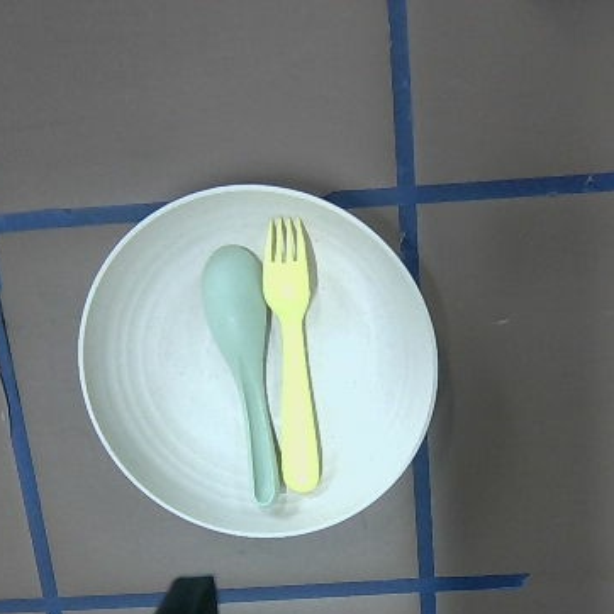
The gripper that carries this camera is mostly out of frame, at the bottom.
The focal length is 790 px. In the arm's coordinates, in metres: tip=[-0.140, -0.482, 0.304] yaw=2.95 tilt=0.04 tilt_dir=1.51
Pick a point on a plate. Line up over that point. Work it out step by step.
Plate: pixel (163, 373)
Where the gripper would land: (427, 351)
Error right in the picture ≈ -0.152 m
Error up in the picture ≈ -0.015 m
Picture right, in the arm's axes = (cos(yaw), sin(yaw)) = (cos(2.95), sin(2.95)) = (-0.982, 0.190)
Picture up, in the arm's axes = (-sin(yaw), cos(yaw)) = (-0.190, -0.982)
Move = error right × picture right + error up × picture up = -0.152 × (-0.982, 0.190) + (-0.015) × (-0.190, -0.982) = (0.152, -0.014) m
Target = tip + move = (-0.140, -0.482) + (0.152, -0.014) = (0.012, -0.496) m
Length of the move = √(0.152² + (-0.014)²) = 0.153 m
Already lined up (within 0.02 m)? 0.153 ≥ 0.02, so no
